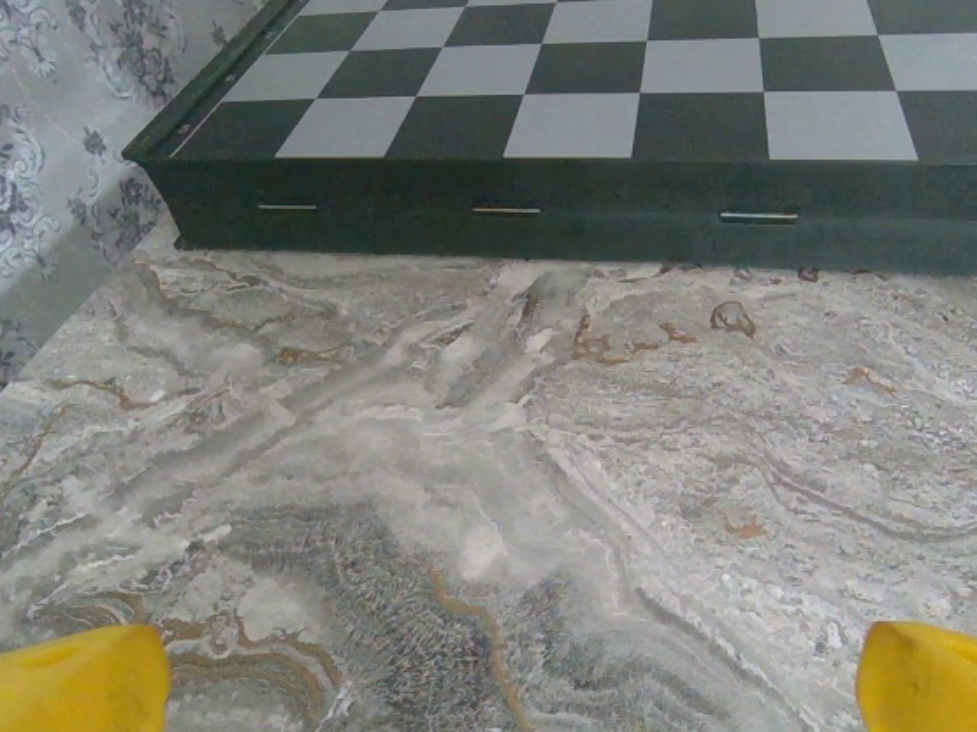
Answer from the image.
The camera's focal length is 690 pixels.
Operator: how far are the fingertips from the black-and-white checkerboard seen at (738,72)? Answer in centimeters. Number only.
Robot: 22.0
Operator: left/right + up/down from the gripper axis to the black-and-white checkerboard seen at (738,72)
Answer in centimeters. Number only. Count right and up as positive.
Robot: [7.8, 7.4]
